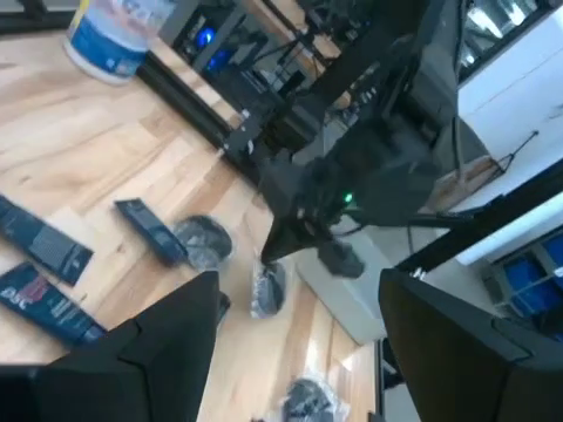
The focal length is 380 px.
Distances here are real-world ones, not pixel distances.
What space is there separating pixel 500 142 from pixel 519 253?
4.694ft

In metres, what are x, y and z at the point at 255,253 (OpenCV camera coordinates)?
(-0.041, 0.066, 0.581)

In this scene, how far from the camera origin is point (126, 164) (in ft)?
1.64

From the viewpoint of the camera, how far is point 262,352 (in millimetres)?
469

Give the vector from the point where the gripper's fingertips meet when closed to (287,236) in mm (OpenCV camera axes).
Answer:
(0, 9, 330)

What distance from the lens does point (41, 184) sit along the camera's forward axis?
393 mm

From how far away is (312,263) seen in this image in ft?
2.03

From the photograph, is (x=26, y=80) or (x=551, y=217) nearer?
(x=26, y=80)

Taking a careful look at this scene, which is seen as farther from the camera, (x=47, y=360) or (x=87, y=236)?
(x=87, y=236)

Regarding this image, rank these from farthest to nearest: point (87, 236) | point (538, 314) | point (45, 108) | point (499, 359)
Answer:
point (538, 314), point (45, 108), point (87, 236), point (499, 359)

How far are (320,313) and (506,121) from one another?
4461 mm

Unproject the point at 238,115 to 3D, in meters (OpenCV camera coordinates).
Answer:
(-0.096, -0.211, 0.839)

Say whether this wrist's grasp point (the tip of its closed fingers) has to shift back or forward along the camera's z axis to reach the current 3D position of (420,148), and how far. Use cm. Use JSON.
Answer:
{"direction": "forward", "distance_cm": 23.4}

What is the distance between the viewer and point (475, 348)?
0.07 meters

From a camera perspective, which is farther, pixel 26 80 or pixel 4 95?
pixel 26 80

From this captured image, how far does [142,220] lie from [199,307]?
1.259 ft

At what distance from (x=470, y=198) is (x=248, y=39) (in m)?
3.39

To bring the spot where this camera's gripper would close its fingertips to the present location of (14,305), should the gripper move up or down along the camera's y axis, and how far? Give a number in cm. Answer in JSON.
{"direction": "down", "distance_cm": 5.6}

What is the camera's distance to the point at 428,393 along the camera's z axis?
8.2cm

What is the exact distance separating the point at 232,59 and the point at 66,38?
7.648ft

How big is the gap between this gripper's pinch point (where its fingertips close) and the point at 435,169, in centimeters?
26.3

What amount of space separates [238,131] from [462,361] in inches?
27.41

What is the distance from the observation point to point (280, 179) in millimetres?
387

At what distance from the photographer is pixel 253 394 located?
42.1 centimetres

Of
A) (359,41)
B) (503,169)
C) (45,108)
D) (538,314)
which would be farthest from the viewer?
(503,169)

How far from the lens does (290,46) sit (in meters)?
1.77

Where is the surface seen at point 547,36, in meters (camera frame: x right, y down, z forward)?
(2.607, -1.712, 3.796)
